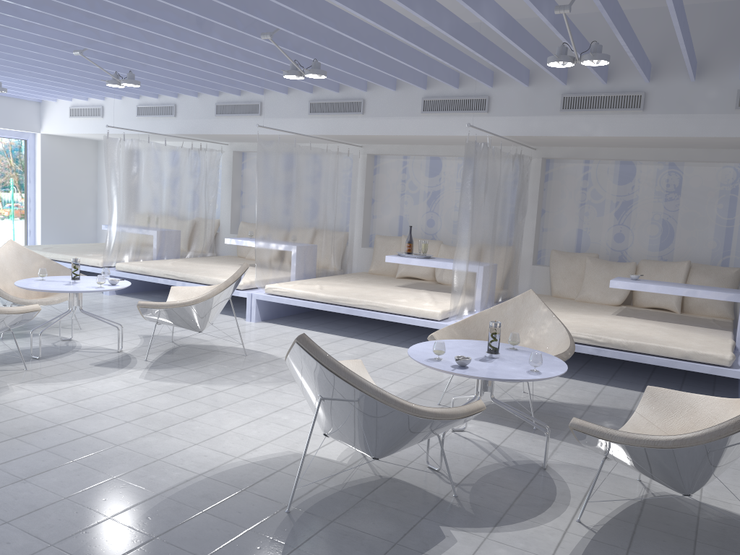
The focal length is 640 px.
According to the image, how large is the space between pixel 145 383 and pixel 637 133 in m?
4.48

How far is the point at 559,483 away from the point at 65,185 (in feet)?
30.6

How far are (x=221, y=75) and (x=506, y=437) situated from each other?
4.60 m

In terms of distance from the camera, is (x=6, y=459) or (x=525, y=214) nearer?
(x=6, y=459)

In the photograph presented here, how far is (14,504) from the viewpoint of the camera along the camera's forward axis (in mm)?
2602

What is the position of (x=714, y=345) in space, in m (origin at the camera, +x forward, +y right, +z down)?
(4.75, 2.55, 0.50)

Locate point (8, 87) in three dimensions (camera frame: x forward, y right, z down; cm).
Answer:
(840, -474, -250)

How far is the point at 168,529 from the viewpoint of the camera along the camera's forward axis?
249 centimetres

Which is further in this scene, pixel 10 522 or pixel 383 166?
pixel 383 166

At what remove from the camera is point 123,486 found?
2.81 meters

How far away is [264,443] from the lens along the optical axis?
340 cm

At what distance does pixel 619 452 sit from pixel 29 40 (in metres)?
5.49

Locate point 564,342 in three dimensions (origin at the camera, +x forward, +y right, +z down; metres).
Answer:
(4.12, 1.25, 0.42)

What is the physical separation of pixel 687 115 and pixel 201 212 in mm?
6055

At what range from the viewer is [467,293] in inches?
223

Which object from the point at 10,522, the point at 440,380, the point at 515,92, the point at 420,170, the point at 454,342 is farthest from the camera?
the point at 420,170

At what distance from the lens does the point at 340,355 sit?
5.41 meters

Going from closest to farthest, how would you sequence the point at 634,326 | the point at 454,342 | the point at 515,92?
the point at 454,342
the point at 634,326
the point at 515,92

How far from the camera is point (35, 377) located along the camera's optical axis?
429cm

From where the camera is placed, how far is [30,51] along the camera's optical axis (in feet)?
20.1

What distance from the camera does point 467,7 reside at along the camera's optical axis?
3718mm

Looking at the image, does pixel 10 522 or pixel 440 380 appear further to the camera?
pixel 440 380

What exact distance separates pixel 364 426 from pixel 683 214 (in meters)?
5.17
